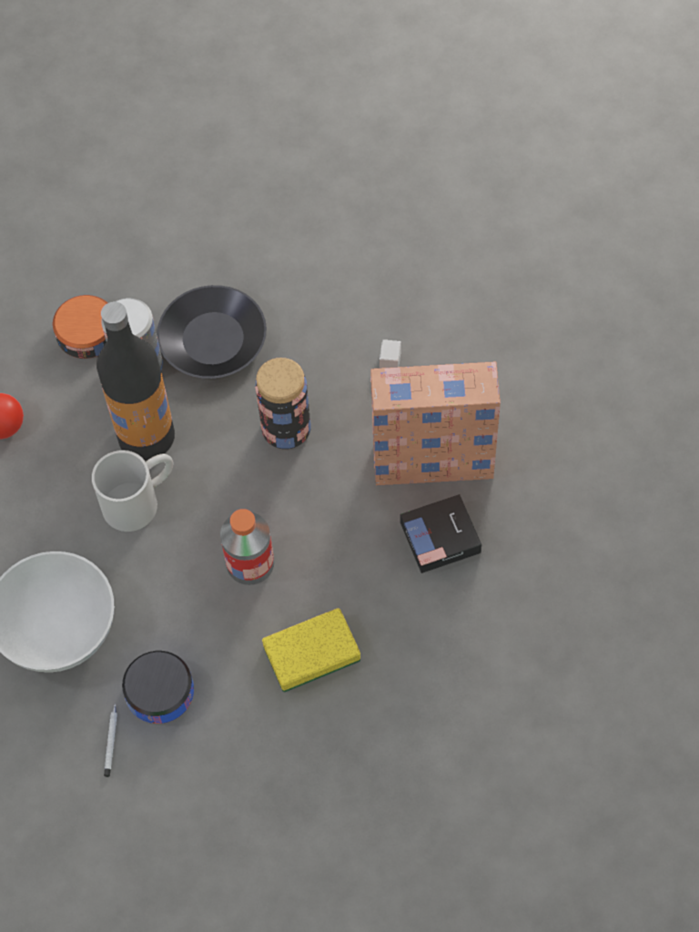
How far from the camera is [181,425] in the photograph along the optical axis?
240.1 cm

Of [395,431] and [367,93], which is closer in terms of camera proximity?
[395,431]

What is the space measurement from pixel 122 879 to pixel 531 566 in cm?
63.5

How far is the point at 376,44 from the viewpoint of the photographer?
2.695 m

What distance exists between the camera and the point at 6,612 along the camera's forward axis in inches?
88.74

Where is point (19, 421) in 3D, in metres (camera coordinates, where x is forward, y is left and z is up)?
(2.373, 0.433, 0.058)

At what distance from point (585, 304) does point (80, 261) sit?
0.703 metres

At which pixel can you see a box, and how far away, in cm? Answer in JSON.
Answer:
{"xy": [440, 533], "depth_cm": 228.6}

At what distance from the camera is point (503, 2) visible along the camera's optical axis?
2726 mm

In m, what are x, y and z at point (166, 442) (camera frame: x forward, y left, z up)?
(2.364, 0.240, 0.030)

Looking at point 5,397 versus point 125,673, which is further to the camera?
point 5,397

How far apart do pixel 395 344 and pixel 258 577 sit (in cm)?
37.6

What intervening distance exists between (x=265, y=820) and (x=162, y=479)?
1.534 feet

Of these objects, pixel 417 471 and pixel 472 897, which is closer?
pixel 472 897

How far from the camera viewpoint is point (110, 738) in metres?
2.192

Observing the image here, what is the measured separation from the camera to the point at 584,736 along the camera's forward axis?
7.166 ft

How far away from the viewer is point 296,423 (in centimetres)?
232.2

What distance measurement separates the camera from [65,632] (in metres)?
2.263

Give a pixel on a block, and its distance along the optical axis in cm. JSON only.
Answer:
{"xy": [390, 354], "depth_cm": 240.8}
